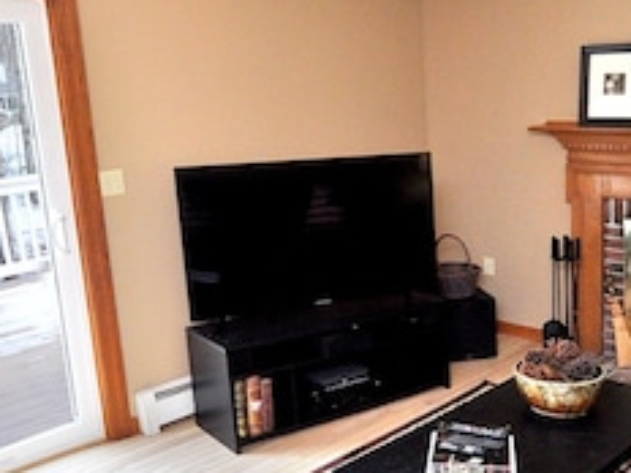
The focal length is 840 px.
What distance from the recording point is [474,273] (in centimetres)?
478

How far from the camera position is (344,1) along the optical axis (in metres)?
4.71

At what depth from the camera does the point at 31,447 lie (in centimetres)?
363

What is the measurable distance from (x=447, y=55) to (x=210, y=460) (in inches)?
112

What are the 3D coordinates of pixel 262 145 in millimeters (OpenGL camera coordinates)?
(-260, 444, -4343)

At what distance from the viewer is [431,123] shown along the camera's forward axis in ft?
17.3

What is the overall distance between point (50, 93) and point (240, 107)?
973 mm

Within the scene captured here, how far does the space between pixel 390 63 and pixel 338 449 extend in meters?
2.42

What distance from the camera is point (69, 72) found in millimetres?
3577

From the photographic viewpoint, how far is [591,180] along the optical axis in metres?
4.49

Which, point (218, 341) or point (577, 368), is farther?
point (218, 341)

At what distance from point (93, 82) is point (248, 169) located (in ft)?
2.48

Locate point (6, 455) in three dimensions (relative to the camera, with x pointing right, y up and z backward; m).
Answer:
(-1.31, -0.94, -3.56)

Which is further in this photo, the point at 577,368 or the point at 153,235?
the point at 153,235

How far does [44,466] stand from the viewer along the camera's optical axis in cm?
359

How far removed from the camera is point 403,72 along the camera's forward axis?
5.10m

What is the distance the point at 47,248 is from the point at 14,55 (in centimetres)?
79

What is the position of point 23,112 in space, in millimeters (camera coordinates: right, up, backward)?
(-1202, 495, -3612)

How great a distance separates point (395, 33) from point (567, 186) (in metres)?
1.34

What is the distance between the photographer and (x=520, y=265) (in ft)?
16.2
